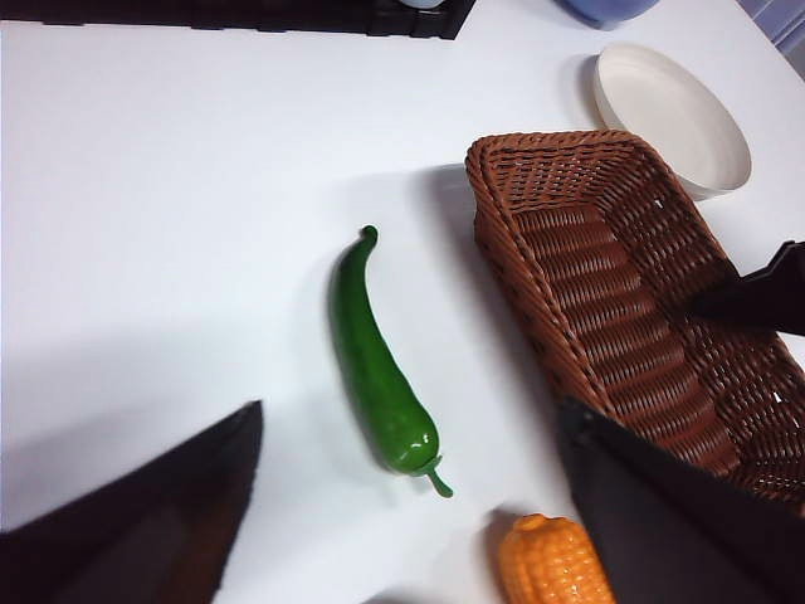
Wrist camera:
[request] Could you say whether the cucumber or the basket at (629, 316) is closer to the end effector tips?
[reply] the cucumber
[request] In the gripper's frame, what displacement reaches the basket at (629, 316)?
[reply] right 163 mm, down 88 mm, forward 284 mm
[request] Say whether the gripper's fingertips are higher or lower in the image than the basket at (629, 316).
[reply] lower
